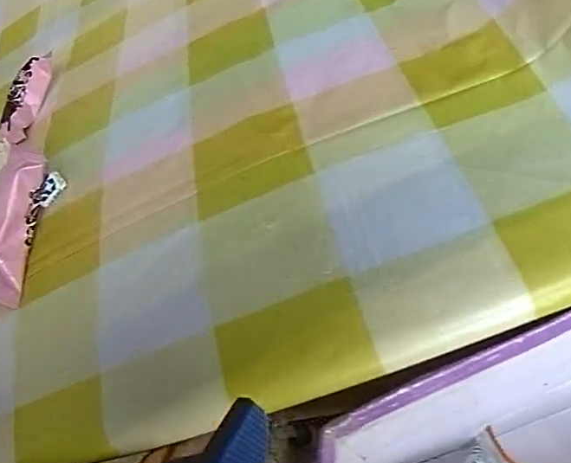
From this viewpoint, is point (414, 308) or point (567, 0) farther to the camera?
point (567, 0)

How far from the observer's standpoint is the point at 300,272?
8.14 inches

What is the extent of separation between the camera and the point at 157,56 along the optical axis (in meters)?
0.355

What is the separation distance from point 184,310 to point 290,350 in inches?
2.05

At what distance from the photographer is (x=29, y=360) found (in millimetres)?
233

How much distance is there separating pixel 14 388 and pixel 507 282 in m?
0.225

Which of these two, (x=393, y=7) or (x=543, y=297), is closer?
(x=543, y=297)

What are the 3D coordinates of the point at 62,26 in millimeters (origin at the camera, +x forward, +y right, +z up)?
(461, -226, 195)

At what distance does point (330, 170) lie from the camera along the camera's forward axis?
0.764 ft

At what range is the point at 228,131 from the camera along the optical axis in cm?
27.4

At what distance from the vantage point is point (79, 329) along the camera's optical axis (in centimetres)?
23.2

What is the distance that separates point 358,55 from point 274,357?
170 millimetres

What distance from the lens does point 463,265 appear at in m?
0.185

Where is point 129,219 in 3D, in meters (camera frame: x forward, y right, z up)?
(0.261, -0.079, 0.007)

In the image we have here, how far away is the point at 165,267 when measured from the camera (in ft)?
0.766

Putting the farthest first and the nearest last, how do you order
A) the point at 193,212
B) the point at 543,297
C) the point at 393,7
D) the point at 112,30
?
the point at 112,30
the point at 393,7
the point at 193,212
the point at 543,297

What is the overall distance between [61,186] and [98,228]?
0.053m

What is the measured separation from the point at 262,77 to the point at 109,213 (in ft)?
0.363

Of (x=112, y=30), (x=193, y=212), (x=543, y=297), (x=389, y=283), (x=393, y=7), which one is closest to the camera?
(x=543, y=297)

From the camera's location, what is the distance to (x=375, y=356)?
180mm

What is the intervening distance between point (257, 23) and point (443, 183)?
0.187 metres

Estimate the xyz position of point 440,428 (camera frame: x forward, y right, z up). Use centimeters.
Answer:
(23.3, 7.1, -9.4)

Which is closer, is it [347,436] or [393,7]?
[347,436]
